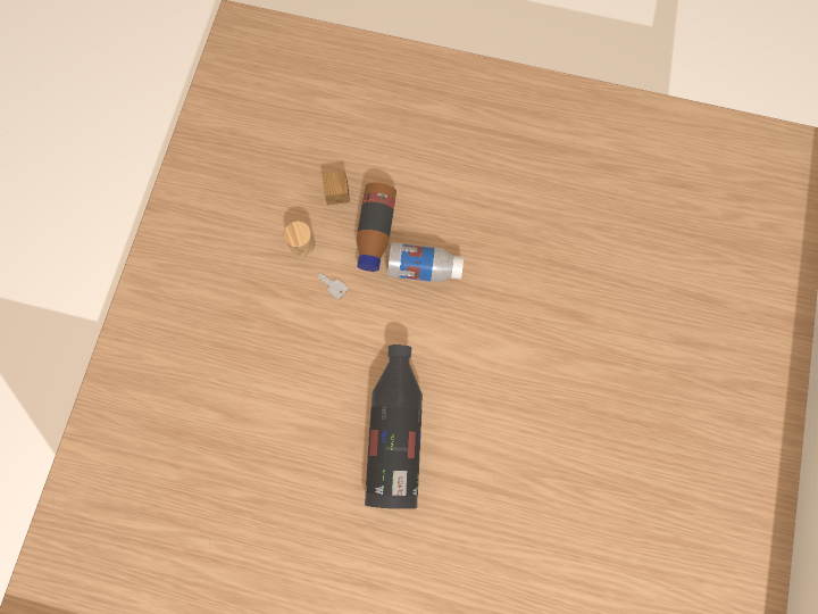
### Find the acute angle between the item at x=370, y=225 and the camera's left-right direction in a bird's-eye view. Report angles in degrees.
82 deg

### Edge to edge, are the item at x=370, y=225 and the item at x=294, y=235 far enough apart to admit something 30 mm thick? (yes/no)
yes

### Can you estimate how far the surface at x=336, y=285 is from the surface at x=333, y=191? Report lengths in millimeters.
127 mm

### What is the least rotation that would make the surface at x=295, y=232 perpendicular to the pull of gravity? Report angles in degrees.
0 deg

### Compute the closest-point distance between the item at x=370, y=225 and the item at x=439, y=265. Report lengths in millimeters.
5 mm

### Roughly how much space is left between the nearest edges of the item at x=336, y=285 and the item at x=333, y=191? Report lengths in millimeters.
99 mm

